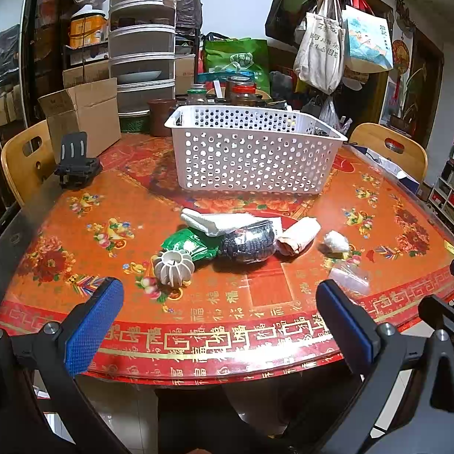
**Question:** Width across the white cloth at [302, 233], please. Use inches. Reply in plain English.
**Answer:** Side to side, the width of the white cloth at [302, 233] is about 1.3 inches.

